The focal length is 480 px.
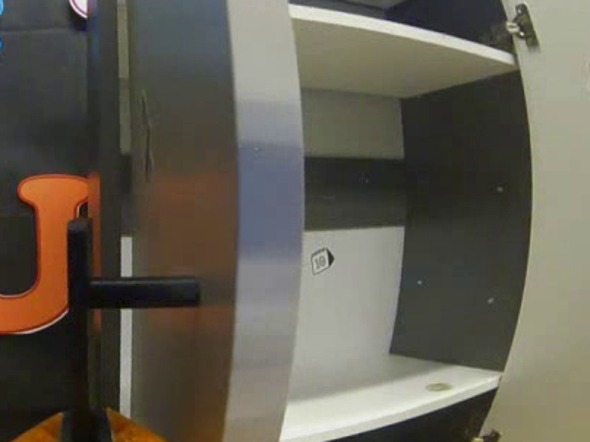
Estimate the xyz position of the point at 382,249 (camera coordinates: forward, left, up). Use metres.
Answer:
(0.695, -0.134, -0.046)

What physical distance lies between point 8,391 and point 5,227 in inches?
12.30

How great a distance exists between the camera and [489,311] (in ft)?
1.800

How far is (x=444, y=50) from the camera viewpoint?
432 millimetres

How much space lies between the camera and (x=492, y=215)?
0.552m

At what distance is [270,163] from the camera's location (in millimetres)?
111

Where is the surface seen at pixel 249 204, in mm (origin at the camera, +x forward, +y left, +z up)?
(110, 11, 4)

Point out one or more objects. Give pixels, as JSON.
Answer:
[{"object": "dark bar", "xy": [82, 322]}]

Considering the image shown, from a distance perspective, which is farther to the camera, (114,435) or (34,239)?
(34,239)

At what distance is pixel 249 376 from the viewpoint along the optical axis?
0.114 metres

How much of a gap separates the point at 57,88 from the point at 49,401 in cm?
58.6

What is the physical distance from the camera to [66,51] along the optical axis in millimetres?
631

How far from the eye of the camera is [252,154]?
0.109m

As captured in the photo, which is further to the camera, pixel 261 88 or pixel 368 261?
pixel 368 261

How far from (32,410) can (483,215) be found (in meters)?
0.746

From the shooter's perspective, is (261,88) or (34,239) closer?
(261,88)

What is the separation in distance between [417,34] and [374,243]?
0.361m

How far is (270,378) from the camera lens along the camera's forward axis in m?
0.117
